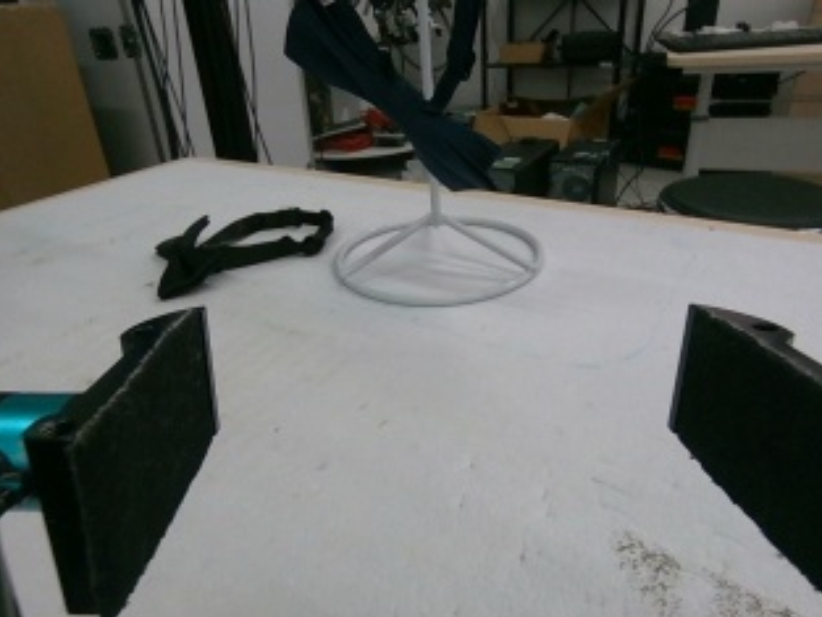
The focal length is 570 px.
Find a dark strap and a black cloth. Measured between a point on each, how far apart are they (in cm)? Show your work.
Dark strap: pixel (195, 261), depth ≈ 37.1 cm
Black cloth: pixel (332, 45), depth ≈ 24.8 cm
Gap across the image ≈ 12.9 cm
Depth gap = 37.1 − 24.8 = 12.3 cm
Straight-line distance = √(gap across the image² + depth gap²) = √(12.9² + 12.3²) = 17.8 cm
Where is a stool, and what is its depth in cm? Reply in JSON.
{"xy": [768, 200], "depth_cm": 102.9}
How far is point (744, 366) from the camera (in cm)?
8.1
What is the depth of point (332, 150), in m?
2.971
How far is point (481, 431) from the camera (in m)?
0.227
